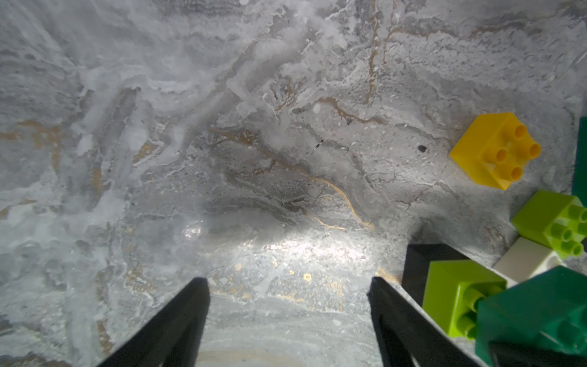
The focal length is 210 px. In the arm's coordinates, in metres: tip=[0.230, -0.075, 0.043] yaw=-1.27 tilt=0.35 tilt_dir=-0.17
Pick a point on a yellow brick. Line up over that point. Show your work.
Yellow brick: pixel (496, 148)
Where the gripper would land: (280, 250)
Error right in the image ≈ 0.122 m
Error up in the image ≈ 0.060 m
Image right, in the arm's axes = (cos(yaw), sin(yaw)) = (cos(-1.27), sin(-1.27)) = (0.296, -0.955)
Image up, in the arm's axes = (-sin(yaw), cos(yaw)) = (0.955, 0.296)
Move = error right * image right + error up * image up = 0.122 * (0.296, -0.955) + 0.060 * (0.955, 0.296) = (0.093, -0.099) m
Goal = tip + move = (0.230, -0.075) + (0.093, -0.099) = (0.323, -0.174) m
Length of the move = sqrt(0.093^2 + (-0.099)^2) = 0.136 m
Lined up already (within 0.02 m)? 0.136 >= 0.02, so no
